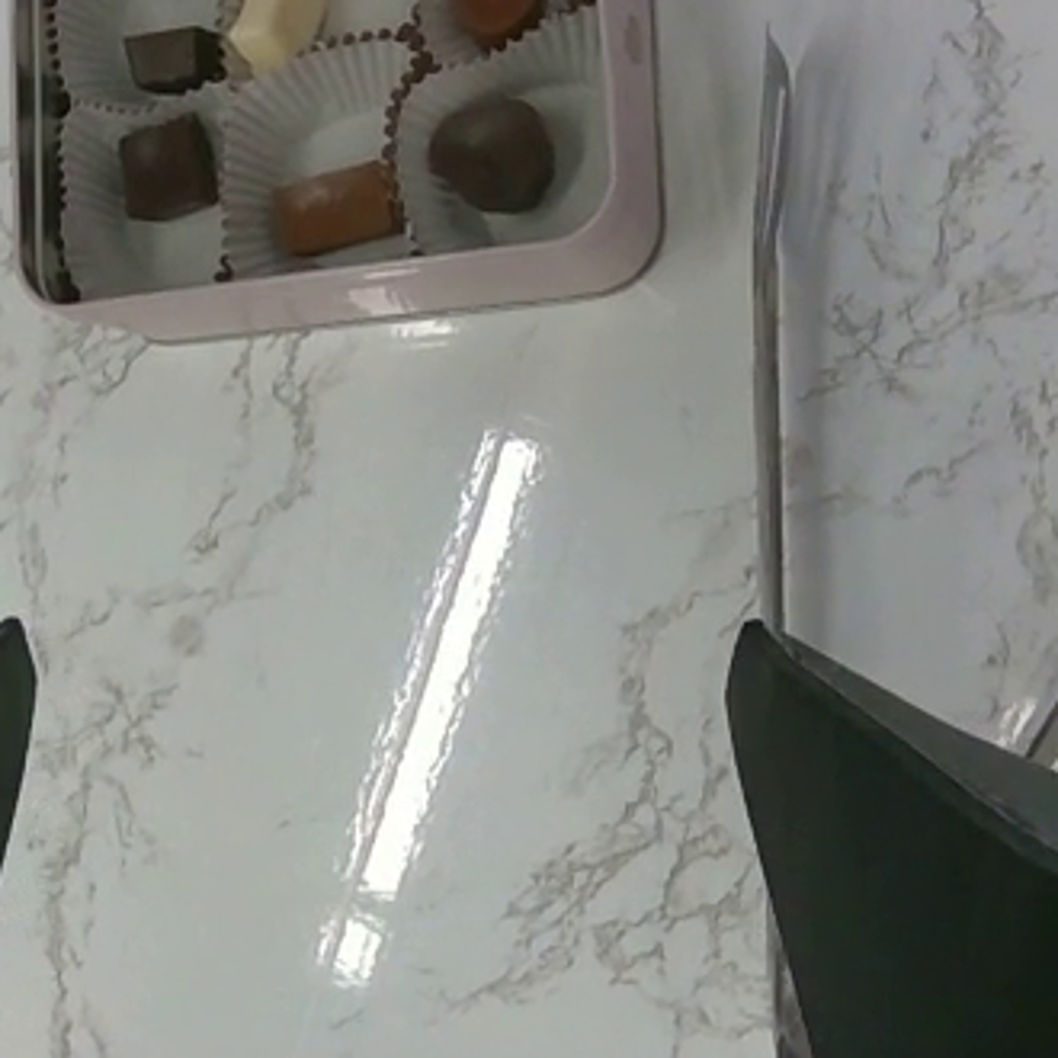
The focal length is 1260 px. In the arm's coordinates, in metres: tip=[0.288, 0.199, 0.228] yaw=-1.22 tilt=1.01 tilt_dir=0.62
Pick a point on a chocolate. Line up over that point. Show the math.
Chocolate: pixel (495, 149)
Going straight down, the gripper lands at: (685, 626)
Offset right in the image ≈ -0.042 m
Offset up in the image ≈ 0.132 m
Image right, in the arm's axes = (cos(yaw), sin(yaw)) = (cos(-1.22), sin(-1.22)) = (0.344, -0.939)
Image up, in the arm's axes = (-sin(yaw), cos(yaw)) = (0.939, 0.344)
Move = offset right * image right + offset up * image up = -0.042 * (0.344, -0.939) + 0.132 * (0.939, 0.344) = (0.110, 0.085) m
New position = tip + move = (0.288, 0.199) + (0.110, 0.085) = (0.398, 0.284) m
Length of the move = sqrt(0.110^2 + 0.085^2) = 0.139 m
Lined up to begin with (within 0.02 m)? 0.139 >= 0.02, so no
